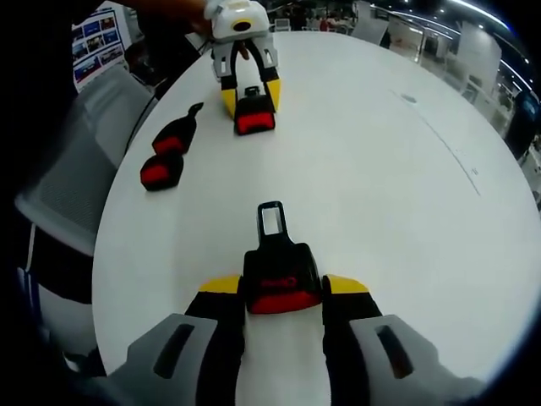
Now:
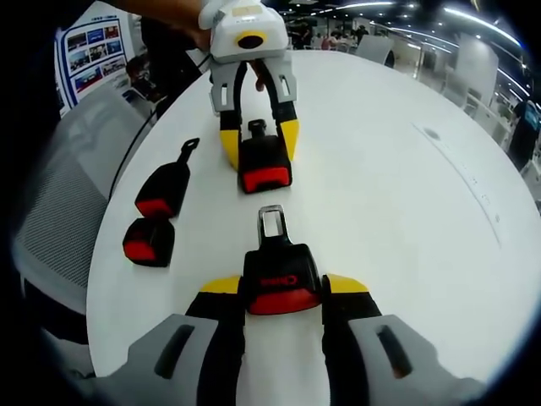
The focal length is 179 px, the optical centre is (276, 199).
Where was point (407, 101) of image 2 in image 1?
[394, 74]
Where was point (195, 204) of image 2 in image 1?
[201, 144]
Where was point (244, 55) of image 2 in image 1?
[238, 36]
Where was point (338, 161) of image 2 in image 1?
[316, 111]
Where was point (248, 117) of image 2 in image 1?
[245, 86]
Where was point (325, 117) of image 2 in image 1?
[310, 83]
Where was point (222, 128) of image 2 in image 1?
[223, 89]
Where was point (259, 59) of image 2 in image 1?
[248, 39]
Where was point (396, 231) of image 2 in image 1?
[363, 157]
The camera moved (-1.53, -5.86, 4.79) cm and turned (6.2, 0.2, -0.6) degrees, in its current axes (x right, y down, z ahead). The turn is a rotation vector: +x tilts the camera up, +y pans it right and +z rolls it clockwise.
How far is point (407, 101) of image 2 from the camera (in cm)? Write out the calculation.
Same point in image 1: (394, 74)
Lens distortion: too large to triangulate
Depth ≈ 36.7 cm
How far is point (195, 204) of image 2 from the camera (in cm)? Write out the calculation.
Same point in image 1: (201, 144)
Lens distortion: too large to triangulate
Depth ≈ 18.5 cm
